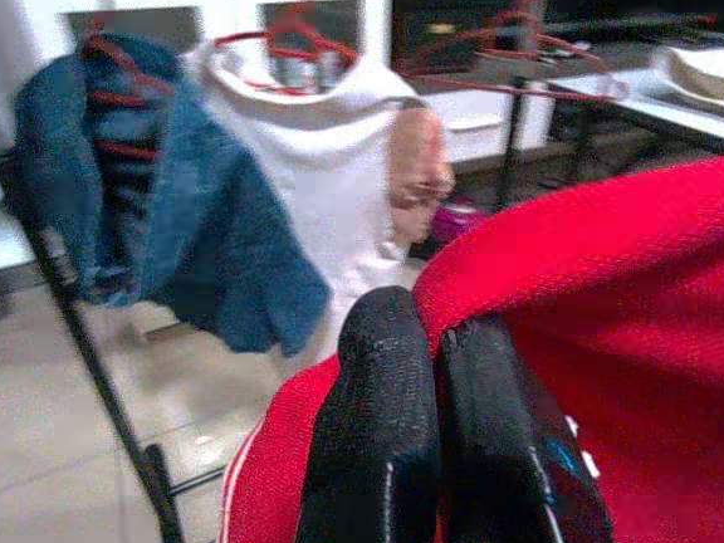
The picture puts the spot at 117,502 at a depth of 93.6 cm.
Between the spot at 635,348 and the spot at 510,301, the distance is 3.7 cm.
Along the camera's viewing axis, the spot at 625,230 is 7.6 cm out.
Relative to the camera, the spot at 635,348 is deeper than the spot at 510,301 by 2.0 cm.
